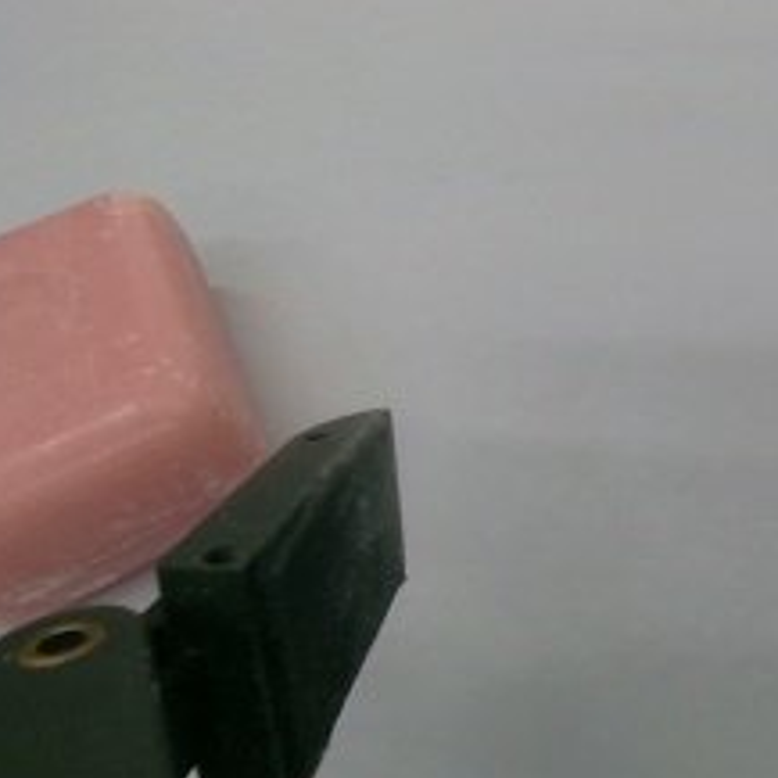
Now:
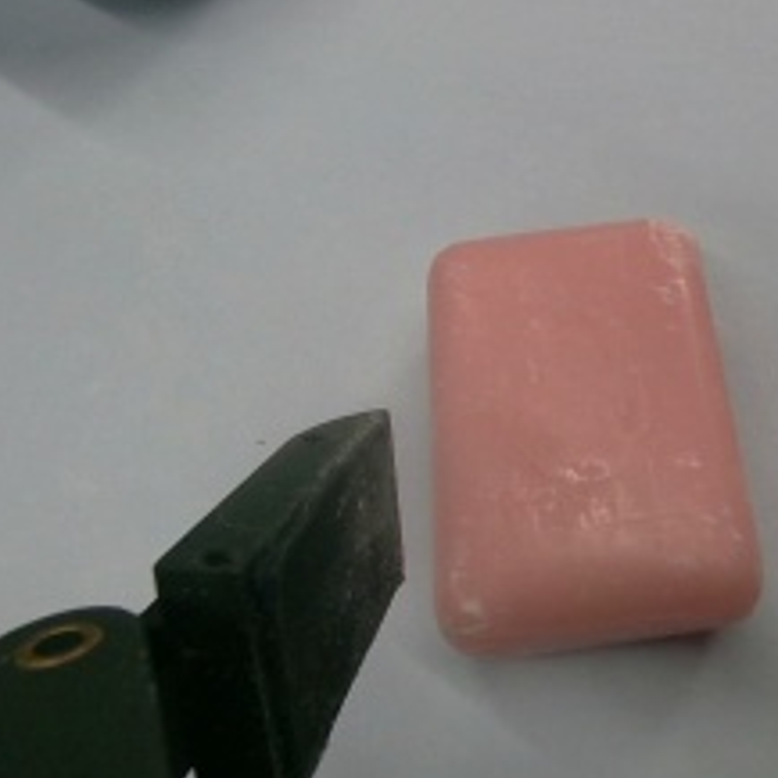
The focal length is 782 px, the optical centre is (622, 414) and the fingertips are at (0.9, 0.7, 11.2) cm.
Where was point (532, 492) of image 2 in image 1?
out of view
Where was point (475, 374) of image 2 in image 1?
out of view
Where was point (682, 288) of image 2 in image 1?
[124, 224]
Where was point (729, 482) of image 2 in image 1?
[168, 340]
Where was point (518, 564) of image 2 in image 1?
out of view
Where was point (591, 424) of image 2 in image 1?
[30, 346]
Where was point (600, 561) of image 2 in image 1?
[39, 444]
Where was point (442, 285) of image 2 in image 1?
out of view
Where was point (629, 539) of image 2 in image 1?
[67, 416]
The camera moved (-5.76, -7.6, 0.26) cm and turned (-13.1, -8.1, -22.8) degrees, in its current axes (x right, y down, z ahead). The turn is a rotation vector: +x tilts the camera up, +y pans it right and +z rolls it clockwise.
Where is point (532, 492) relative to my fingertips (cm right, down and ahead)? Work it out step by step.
Match in image 1: out of view, so can't triangulate
Estimated depth ≈ 12.4 cm
Right of the camera = (x - centre x) × depth / focal length = (532 - 622) × 12.4 / 782 = -1.4 cm
Down from the camera = (y - centre y) × depth / focal length = (492 - 414) × 12.4 / 782 = 1.2 cm
From the fingertips = (right, down, depth) - fingertips = (-1.4, 1.2, 12.4) - (0.9, 0.7, 11.2) = (-2.3, 0.5, 1.2) cm
If I closed now, would that point be between the fingertips? maybe
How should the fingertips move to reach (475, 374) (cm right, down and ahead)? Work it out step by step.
Match in image 1: out of view, so can't triangulate
Estimated depth ≈ 13.3 cm
Right of the camera = (x - centre x) × depth / focal length = (475 - 622) × 13.3 / 782 = -2.5 cm
Down from the camera = (y - centre y) × depth / focal length = (374 - 414) × 13.3 / 782 = -0.7 cm
From the fingertips = (right, down, depth) - fingertips = (-2.5, -0.7, 13.3) - (0.9, 0.7, 11.2) = (-3.4, -1.4, 2.1) cm
If I closed now, would that point be between the fingertips? no
